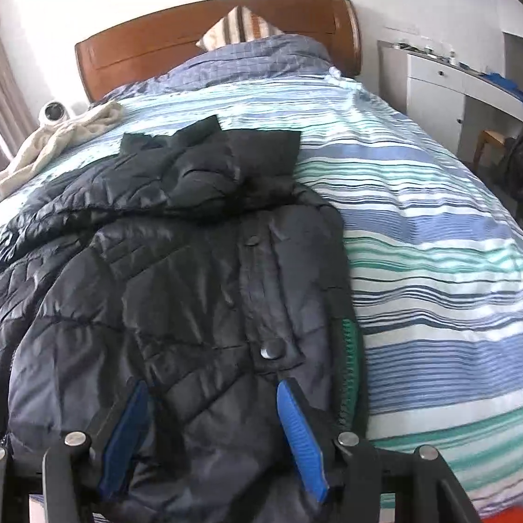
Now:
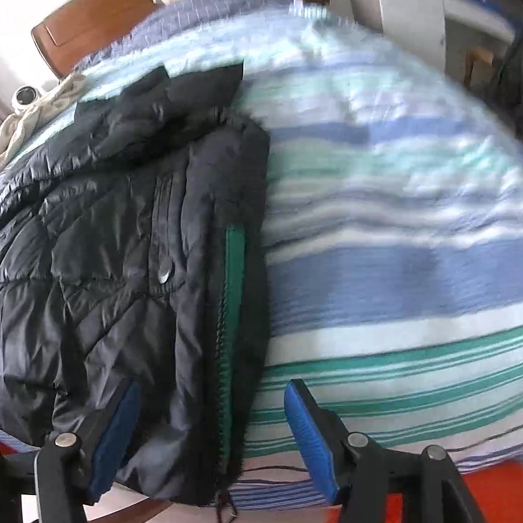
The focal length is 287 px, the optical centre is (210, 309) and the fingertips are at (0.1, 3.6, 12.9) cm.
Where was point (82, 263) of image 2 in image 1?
[167, 321]
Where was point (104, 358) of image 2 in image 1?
[211, 433]
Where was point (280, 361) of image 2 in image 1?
[376, 436]
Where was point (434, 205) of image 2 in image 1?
[473, 301]
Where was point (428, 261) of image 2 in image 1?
[472, 352]
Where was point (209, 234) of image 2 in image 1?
[329, 323]
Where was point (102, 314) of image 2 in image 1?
[202, 384]
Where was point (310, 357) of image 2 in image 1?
[398, 433]
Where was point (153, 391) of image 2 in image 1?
[272, 467]
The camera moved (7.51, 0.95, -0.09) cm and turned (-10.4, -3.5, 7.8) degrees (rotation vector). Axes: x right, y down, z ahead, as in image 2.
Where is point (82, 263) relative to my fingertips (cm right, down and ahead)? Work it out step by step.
In image 1: (167, 321)
Lens distortion: too large to triangulate
Estimated depth ≈ 19.4 cm
Right of the camera ≈ -9.4 cm
Down from the camera ≈ -3.3 cm
Offset = (right, down, depth) − fingertips = (-9.4, -3.3, 19.4) − (0.1, 3.6, 12.9) = (-9.5, -6.9, 6.5) cm
Would the fingertips close on that exact spot? no
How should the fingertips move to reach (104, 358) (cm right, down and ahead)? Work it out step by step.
In image 1: (211, 433)
Lens distortion: small
Corrected for the turn = (211, 433) rotated by (10.4, 3.5, -7.8) degrees = (240, 373)
Parallax in x = 240 − 104 = 136 px
Pixels from centre = 240 − 210 = 30 px
Depth = (focal length × move right − pixels from centre × move ahead) ÷ parallax = (287 × 7.51 − 30 × (-0.09)) ÷ 136 = (2155.37 − (-2.7)) ÷ 136 = 2158.07 ÷ 136 = 15.9 cm
Right of the camera ≈ -6.3 cm
Down from the camera ≈ 2.9 cm
Offset = (right, down, depth) − fingertips = (-6.3, 2.9, 15.9) − (0.1, 3.6, 12.9) = (-6.4, -0.7, 3.0) cm
Would the fingertips close on that exact spot? no
